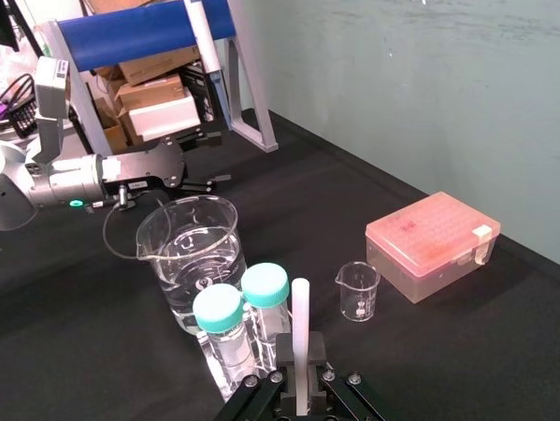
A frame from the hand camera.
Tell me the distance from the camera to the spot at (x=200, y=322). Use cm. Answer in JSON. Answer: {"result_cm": 24.8}
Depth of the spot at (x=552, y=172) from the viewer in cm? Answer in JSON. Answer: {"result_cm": 64.2}
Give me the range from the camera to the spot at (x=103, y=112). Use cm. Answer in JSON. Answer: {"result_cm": 214.2}
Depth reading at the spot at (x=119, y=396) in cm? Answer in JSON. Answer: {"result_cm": 33.4}
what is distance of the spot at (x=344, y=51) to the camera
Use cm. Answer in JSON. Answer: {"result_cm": 98.5}
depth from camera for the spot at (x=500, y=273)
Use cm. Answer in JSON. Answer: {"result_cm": 40.0}
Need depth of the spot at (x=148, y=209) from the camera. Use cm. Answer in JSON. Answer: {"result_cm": 59.3}
